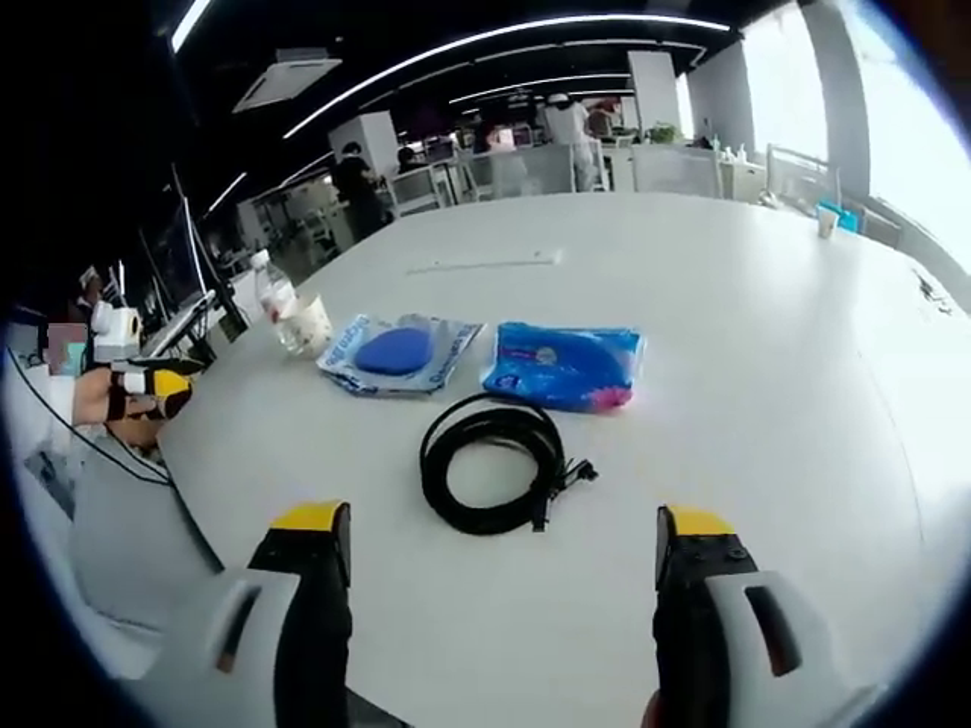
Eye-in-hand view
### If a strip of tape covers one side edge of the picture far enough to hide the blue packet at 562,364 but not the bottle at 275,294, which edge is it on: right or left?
right

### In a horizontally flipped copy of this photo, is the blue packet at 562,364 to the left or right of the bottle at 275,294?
left

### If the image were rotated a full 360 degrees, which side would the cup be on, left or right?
left

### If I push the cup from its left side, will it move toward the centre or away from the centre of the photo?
toward the centre

